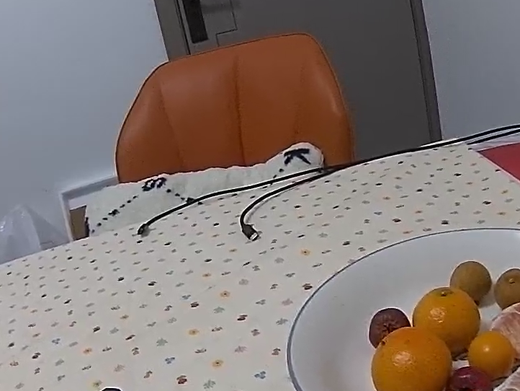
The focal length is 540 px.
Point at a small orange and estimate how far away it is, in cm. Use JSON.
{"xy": [410, 360], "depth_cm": 25.8}
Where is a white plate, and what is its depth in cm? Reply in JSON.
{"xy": [330, 353], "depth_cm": 29.9}
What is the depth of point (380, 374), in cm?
26.5
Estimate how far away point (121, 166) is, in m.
1.017
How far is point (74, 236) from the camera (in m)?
1.758
